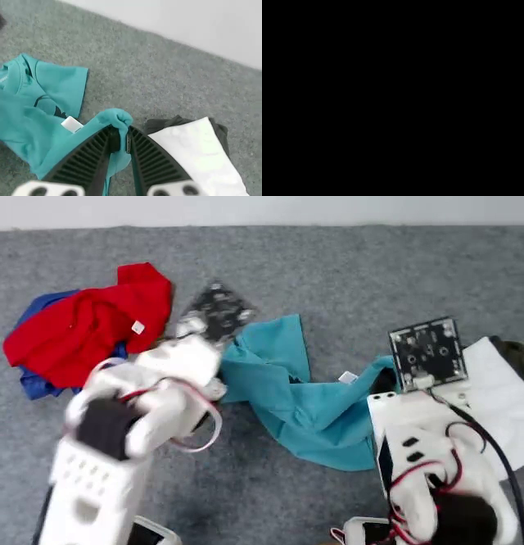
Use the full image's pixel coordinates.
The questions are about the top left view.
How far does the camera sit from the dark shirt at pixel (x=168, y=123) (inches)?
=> ~13.6 inches
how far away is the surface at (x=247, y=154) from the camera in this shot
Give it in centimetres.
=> ~37.9 centimetres
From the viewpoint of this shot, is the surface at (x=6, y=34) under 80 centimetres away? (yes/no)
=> yes
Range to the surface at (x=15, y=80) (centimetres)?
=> ~32.2 centimetres
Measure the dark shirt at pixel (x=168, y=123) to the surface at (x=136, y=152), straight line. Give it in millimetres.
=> ~252 millimetres
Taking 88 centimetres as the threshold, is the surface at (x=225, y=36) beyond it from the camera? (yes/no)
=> no
